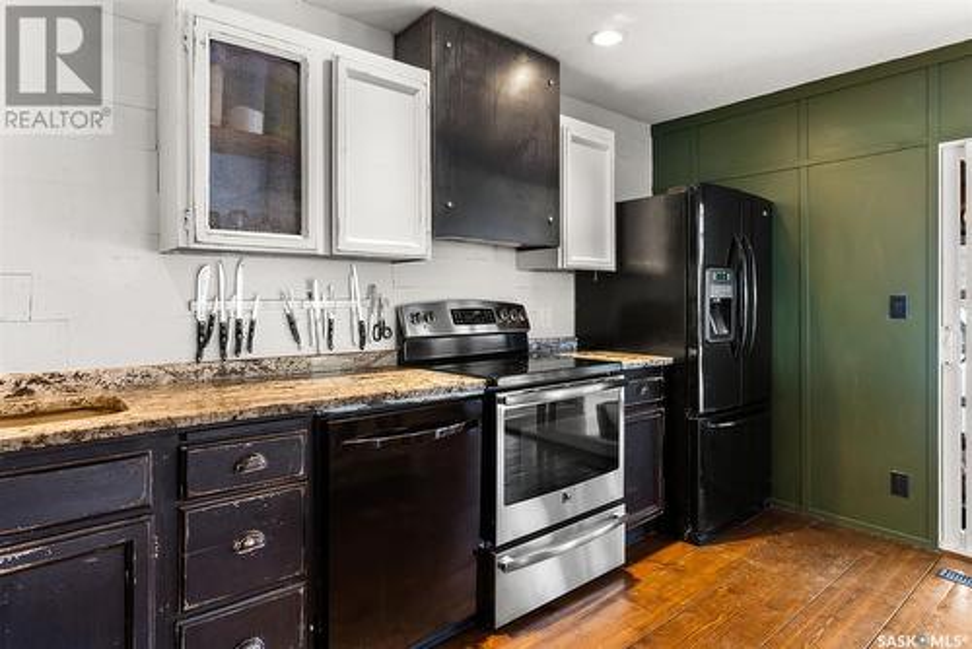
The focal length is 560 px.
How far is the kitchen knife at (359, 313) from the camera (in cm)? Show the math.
Edge pixels: (353, 264), (363, 350)
True size across the view ≈ 37.4 cm
Size in the image = √((363 − 353)² + (350 − 264)²) = 87 px
Depth = focal length × true size / size in the image = 560 × 37.4 / 87 = 240.7 cm
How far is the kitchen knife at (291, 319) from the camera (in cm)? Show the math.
Edge pixels: (285, 290), (298, 348)
True size across the view ≈ 23.6 cm
Size in the image = √((298 − 285)² + (348 − 290)²) = 59 px
Depth = focal length × true size / size in the image = 560 × 23.6 / 59 = 224.0 cm
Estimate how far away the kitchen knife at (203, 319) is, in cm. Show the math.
Edge pixels: (199, 267), (203, 358)
True size across the view ≈ 33.2 cm
Size in the image = √((203 − 199)² + (358 − 267)²) = 91 px
Depth = focal length × true size / size in the image = 560 × 33.2 / 91 = 204.3 cm
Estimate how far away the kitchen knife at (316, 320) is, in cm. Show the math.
Edge pixels: (316, 279), (316, 353)
True size across the view ≈ 30.7 cm
Size in the image = 353 − 279 = 74 px
Depth = focal length × true size / size in the image = 560 × 30.7 / 74 = 232.3 cm
